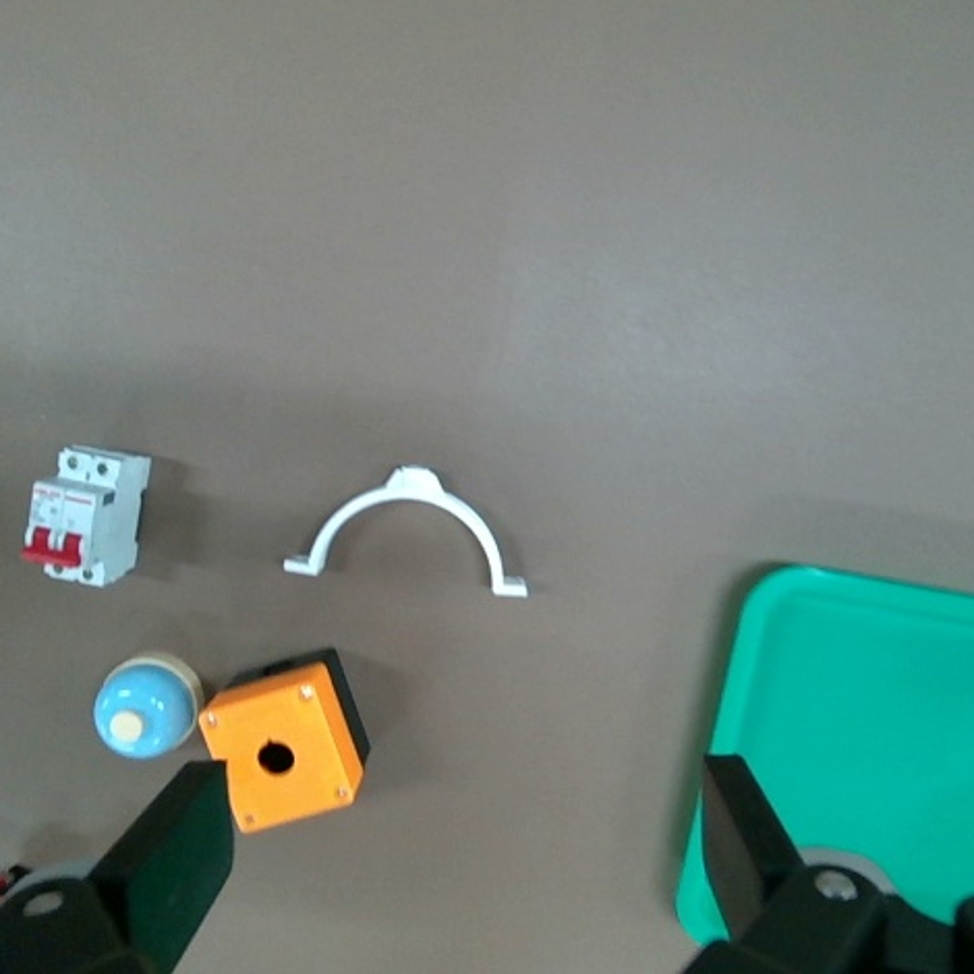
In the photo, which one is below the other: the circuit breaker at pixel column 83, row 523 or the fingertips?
the fingertips
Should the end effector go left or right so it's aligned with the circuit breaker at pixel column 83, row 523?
left
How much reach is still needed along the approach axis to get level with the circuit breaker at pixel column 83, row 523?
28.8cm
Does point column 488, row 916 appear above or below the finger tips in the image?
below
